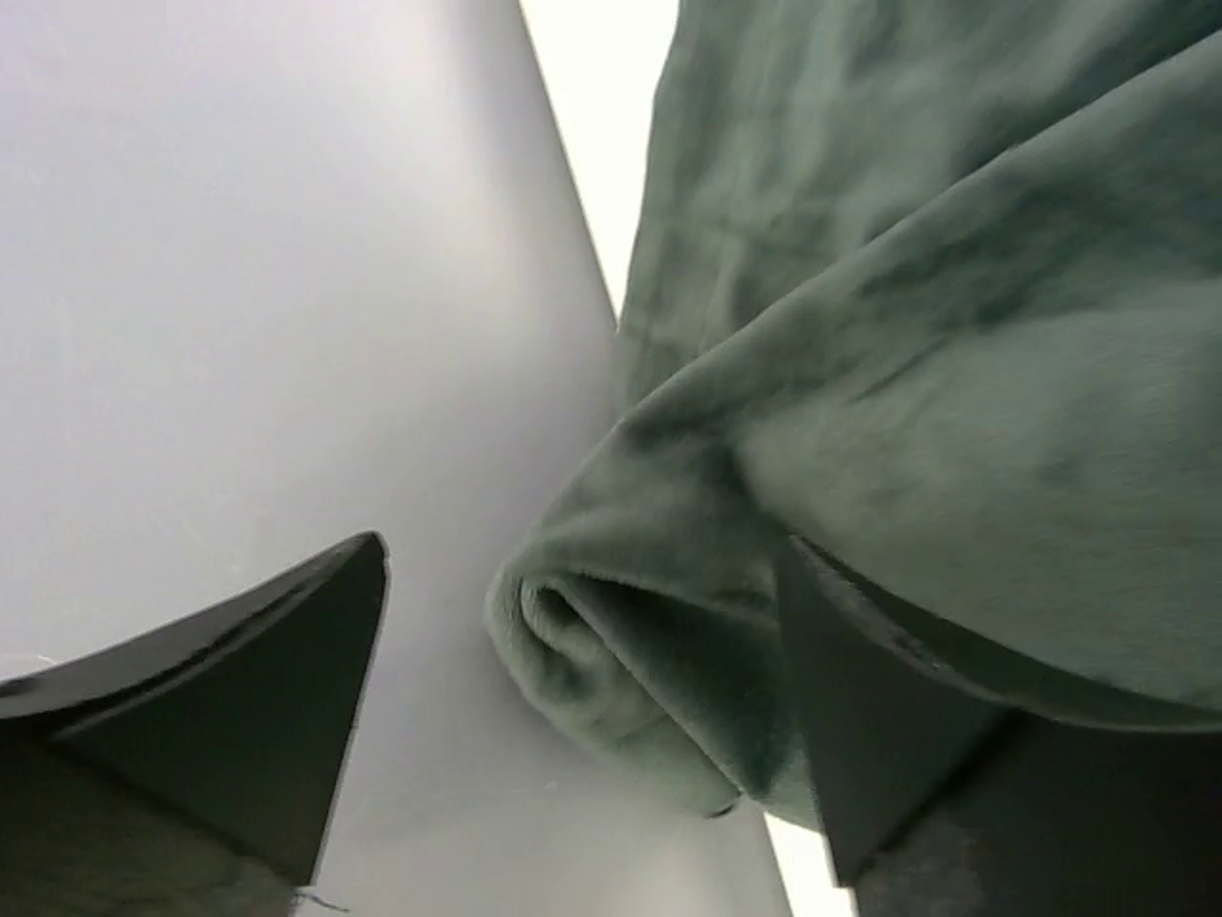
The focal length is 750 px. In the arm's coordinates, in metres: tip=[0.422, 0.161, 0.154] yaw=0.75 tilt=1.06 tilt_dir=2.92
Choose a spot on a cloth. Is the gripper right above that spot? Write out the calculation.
Cloth: pixel (631, 652)
Where the gripper would land: (896, 498)
Error right in the picture ~ -0.064 m
Error up in the picture ~ -0.054 m
Picture right, in the arm's axes = (cos(yaw), sin(yaw)) = (cos(0.75), sin(0.75)) = (0.732, 0.682)
Picture up, in the arm's axes = (-sin(yaw), cos(yaw)) = (-0.682, 0.732)
Move = error right * picture right + error up * picture up = -0.064 * (0.732, 0.682) + (-0.054) * (-0.682, 0.732) = (-0.010, -0.083) m
New position = tip + move = (0.422, 0.161) + (-0.010, -0.083) = (0.412, 0.078) m
Distance to move = sqrt((-0.010)**2 + (-0.083)**2) = 0.084 m
Lined up (within 0.02 m)? 0.084 >= 0.02, so no
